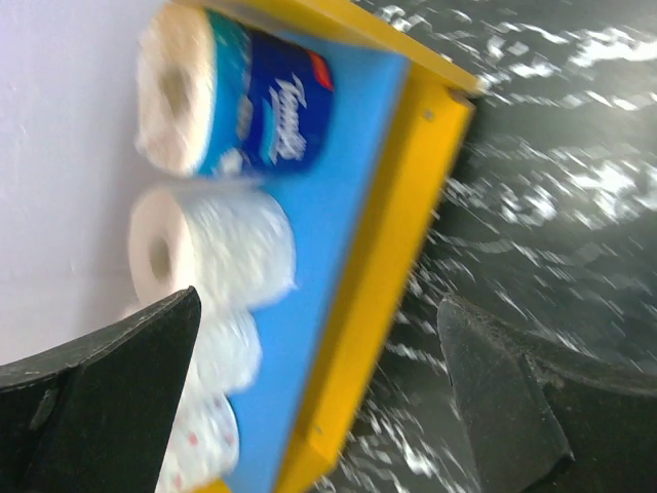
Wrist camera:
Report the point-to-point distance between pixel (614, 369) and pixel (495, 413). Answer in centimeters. roughly 3.0 centimetres
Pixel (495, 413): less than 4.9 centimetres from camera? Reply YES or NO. NO
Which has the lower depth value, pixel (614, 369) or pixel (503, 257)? Pixel (614, 369) is the nearer one.
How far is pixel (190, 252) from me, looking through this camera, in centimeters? About 28.7 centimetres from the camera.
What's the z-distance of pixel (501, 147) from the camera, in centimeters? The camera is 37.2 centimetres from pixel (501, 147).
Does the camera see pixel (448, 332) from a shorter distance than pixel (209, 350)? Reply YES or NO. YES
